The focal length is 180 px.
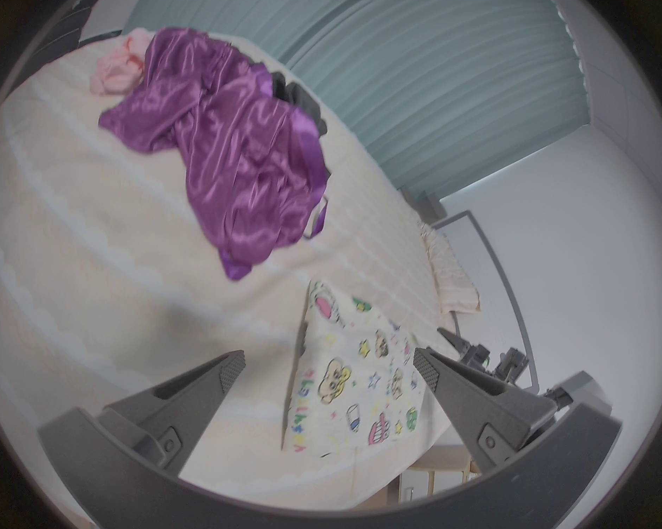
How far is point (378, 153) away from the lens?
1321mm

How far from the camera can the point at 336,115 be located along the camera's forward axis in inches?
42.77

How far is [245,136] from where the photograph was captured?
180 millimetres

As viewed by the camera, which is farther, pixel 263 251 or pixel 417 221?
pixel 417 221

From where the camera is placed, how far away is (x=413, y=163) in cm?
136.2

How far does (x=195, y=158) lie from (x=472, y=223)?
1.788m

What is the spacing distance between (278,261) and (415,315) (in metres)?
0.469

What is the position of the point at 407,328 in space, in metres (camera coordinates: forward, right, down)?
(0.436, 0.199, 0.166)

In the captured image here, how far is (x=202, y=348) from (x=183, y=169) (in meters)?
0.187

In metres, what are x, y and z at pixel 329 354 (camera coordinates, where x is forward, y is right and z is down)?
(0.172, -0.002, 0.091)

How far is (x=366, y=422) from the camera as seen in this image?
0.574ft

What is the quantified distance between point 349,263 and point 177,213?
27.3 centimetres

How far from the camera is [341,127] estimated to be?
2.691 feet

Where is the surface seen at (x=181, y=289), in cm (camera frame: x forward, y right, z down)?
(12.3, -12.4, 2.1)

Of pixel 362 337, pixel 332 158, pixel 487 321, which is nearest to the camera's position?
pixel 362 337

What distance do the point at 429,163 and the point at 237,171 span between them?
170.4 centimetres

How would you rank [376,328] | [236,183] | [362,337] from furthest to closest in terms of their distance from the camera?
[376,328], [362,337], [236,183]

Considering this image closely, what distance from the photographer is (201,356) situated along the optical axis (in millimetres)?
116

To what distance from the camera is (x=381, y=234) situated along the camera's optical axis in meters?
0.544

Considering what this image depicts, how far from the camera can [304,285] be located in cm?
23.0

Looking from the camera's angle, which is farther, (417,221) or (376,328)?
(417,221)

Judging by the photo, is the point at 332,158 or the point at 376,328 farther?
the point at 332,158

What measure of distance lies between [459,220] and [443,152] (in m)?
0.606
